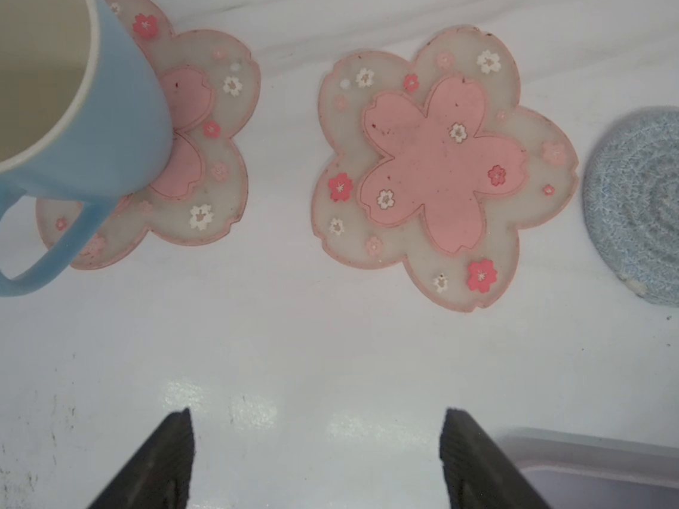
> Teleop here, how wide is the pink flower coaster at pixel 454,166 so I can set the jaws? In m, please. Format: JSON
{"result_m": 0.150}
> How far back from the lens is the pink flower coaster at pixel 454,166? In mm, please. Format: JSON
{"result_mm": 233}
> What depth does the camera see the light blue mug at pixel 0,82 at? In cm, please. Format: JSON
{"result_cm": 17.8}
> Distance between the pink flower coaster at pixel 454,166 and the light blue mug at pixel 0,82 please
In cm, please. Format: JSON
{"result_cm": 22.8}
